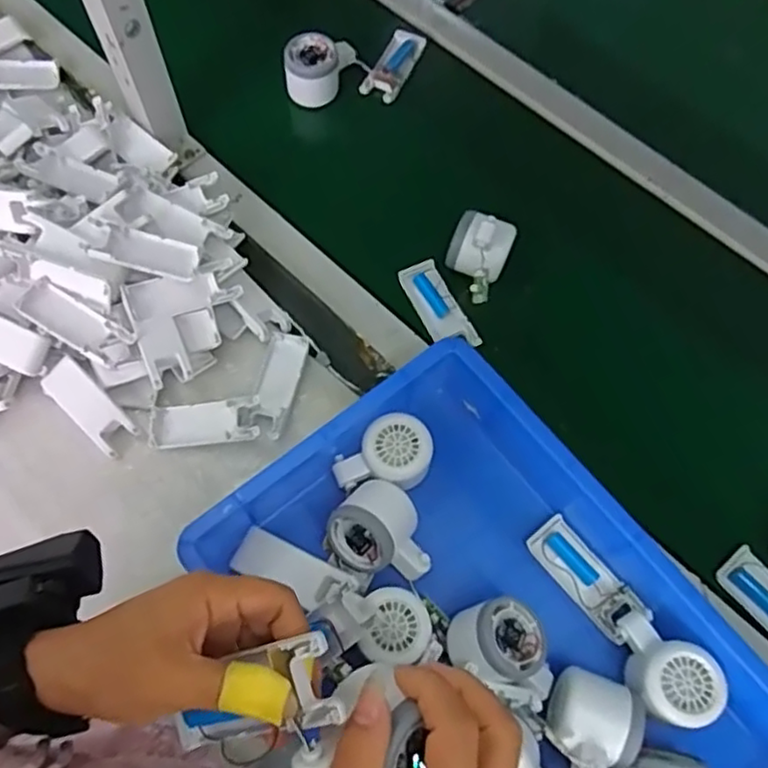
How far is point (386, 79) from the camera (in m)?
0.71
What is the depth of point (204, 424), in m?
0.58
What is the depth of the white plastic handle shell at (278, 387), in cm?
61.2
